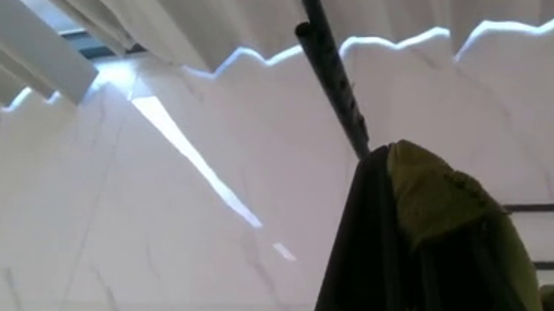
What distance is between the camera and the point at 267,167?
1.438 metres

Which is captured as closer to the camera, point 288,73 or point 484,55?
point 484,55

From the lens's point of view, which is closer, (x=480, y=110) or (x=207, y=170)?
(x=480, y=110)

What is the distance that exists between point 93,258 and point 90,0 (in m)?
0.783

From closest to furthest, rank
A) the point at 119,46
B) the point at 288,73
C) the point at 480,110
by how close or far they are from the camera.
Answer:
the point at 480,110 < the point at 288,73 < the point at 119,46

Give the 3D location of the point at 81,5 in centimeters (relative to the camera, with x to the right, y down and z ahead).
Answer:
(-58.9, -46.0, 161.1)

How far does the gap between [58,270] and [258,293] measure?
2.142 ft

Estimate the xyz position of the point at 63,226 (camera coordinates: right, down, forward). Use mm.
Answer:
(-650, 225, 1605)

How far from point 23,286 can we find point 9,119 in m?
0.690

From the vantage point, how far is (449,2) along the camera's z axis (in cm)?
125.4

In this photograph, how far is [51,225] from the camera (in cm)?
162.6

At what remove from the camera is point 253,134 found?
1512 mm

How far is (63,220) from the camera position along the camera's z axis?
1.618 metres

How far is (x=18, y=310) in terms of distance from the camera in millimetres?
1506

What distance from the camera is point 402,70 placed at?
1.429m

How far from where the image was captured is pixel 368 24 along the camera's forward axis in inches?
57.38

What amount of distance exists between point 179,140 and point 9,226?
2.023ft

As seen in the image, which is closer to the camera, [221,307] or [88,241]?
[221,307]

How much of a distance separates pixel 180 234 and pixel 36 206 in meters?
0.564

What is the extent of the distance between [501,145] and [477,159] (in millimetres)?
75

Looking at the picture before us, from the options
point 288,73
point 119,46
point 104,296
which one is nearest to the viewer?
point 104,296

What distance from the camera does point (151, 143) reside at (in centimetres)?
164.3

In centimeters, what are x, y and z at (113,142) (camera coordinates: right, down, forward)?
(-52.7, -4.1, 170.4)
